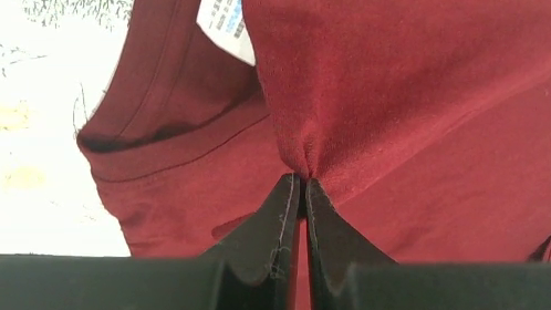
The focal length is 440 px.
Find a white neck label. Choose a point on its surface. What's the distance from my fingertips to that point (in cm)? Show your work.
Where the fingertips would meet: pixel (299, 185), depth ≈ 14.9 cm
White neck label: pixel (219, 18), depth ≈ 18.7 cm
Ahead = object depth - fingertip depth = 18.7 - 14.9 = 3.8 cm
Right of the fingertips ≈ -3.5 cm
Down from the fingertips ≈ -6.7 cm
Total distance = sqrt(ahead^2 + right^2 + down^2) = sqrt(3.8^2 + (-3.5)^2 + (-6.7)^2) = 8.5 cm
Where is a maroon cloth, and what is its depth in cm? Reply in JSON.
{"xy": [456, 22], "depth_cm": 23.0}
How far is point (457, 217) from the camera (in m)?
0.356
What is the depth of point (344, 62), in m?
0.214
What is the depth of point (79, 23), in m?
0.172
